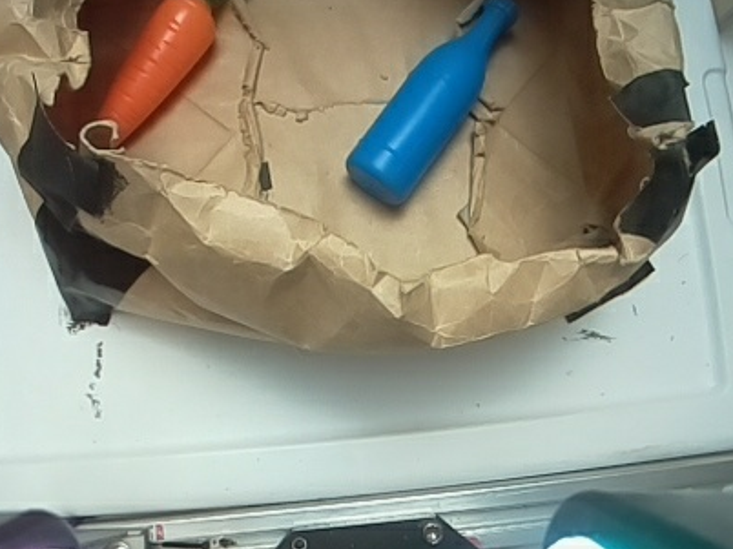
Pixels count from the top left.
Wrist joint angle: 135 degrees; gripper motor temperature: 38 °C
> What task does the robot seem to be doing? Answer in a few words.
Picking or placing toy items
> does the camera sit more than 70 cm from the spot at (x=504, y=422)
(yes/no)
no
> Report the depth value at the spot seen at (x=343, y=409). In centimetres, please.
approximately 28.5 cm
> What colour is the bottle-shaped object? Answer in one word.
Blue
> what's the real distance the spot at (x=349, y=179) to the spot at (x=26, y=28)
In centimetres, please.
approximately 15.5 cm
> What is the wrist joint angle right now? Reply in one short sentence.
The wrist joint angle is 135 degrees.
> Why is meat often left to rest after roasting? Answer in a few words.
So it keeps its juices
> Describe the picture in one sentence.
A crumpled brown paper bag with black tape on its edges sits open on a white surface, holding an orange toy carrot and a blue bottle-shaped object.
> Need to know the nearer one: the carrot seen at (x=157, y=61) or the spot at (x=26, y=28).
the spot at (x=26, y=28)
